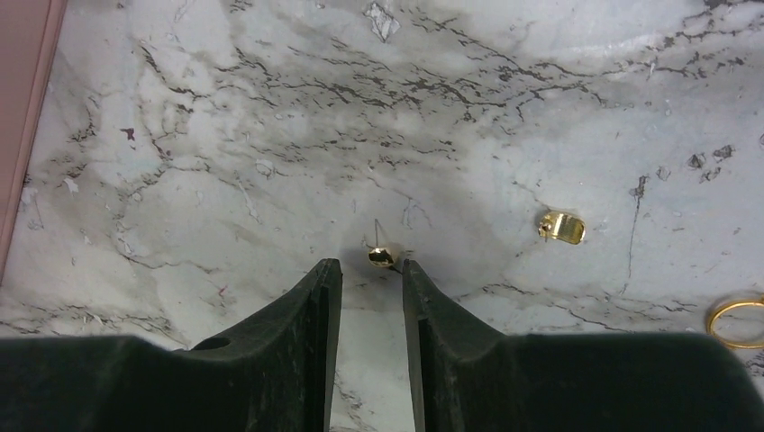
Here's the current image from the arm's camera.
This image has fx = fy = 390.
The pink box at pixel (20, 24) lies roughly 151 mm from the fingertips.
Looking through the camera, the marble at pixel (250, 130) is about 149 mm away.
The gap between the jaw tips and the gold stud at pixel (560, 225) is about 70 mm.
Relative to the end effector, the marble at pixel (250, 130) falls on the left.
